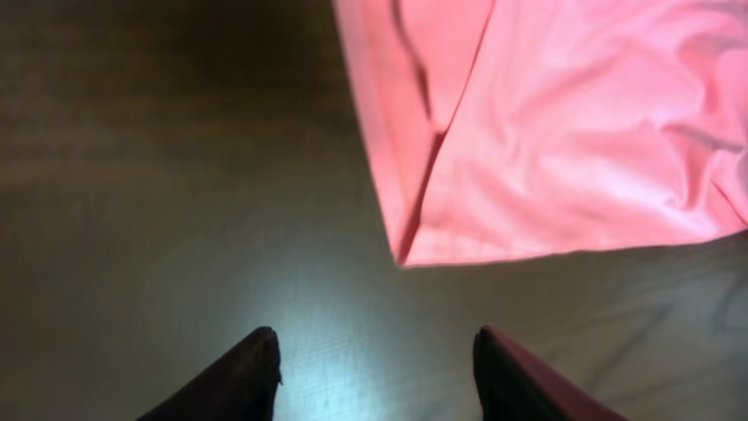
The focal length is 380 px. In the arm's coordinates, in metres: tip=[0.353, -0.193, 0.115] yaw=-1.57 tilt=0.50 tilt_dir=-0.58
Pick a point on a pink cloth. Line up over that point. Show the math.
Pink cloth: pixel (554, 109)
Where the gripper would land: (312, 261)
Error right in the picture ≈ 0.148 m
Error up in the picture ≈ 0.092 m
Picture right, in the arm's axes = (cos(yaw), sin(yaw)) = (cos(-1.57), sin(-1.57)) = (0.001, -1.000)
Picture up, in the arm's axes = (-sin(yaw), cos(yaw)) = (1.000, 0.001)
Move = error right × picture right + error up × picture up = 0.148 × (0.001, -1.000) + 0.092 × (1.000, 0.001) = (0.092, -0.148) m
New position = tip + move = (0.353, -0.193) + (0.092, -0.148) = (0.445, -0.341) m
Length of the move = √(0.092² + (-0.148)²) = 0.174 m
Lined up already (within 0.02 m)? 0.174 ≥ 0.02, so no
